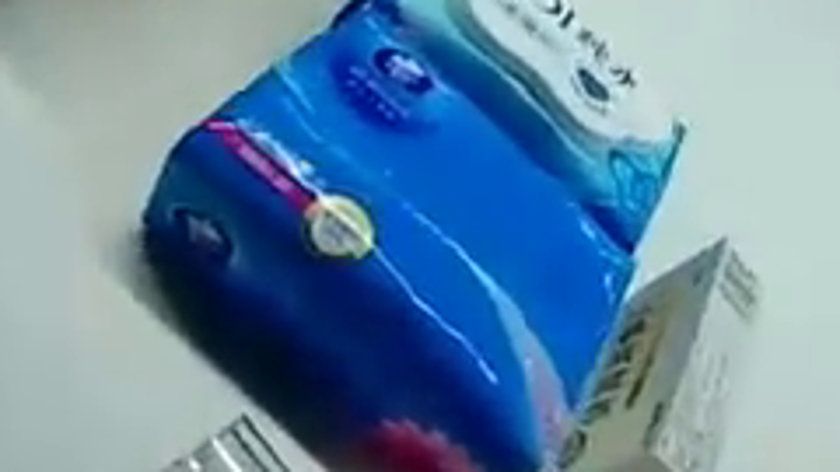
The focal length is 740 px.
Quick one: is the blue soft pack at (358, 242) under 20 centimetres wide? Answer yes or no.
yes
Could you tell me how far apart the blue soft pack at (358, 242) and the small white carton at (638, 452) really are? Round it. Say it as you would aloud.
eleven centimetres
